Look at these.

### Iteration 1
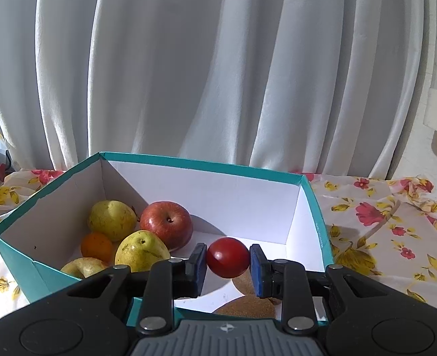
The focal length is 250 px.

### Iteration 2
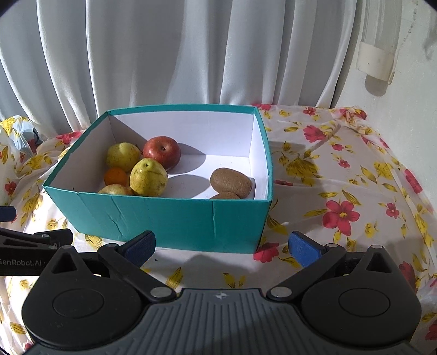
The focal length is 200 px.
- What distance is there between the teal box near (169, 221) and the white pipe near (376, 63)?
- Around 54.0 cm
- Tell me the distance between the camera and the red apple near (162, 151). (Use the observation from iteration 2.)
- Around 33.2 cm
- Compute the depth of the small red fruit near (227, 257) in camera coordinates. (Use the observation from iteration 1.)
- Around 12.6 cm
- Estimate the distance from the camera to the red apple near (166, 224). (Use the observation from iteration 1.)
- Around 29.1 cm
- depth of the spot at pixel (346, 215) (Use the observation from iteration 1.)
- Around 40.9 cm
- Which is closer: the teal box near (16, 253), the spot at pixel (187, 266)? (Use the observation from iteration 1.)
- The spot at pixel (187, 266)
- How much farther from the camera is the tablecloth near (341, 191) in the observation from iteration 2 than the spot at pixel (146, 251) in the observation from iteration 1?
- 11.5 cm
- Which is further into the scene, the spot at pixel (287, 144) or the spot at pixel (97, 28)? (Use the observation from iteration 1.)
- The spot at pixel (287, 144)
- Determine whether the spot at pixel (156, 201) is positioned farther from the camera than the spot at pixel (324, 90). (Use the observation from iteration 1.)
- No
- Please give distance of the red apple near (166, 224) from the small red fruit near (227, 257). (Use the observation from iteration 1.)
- Around 17.9 cm
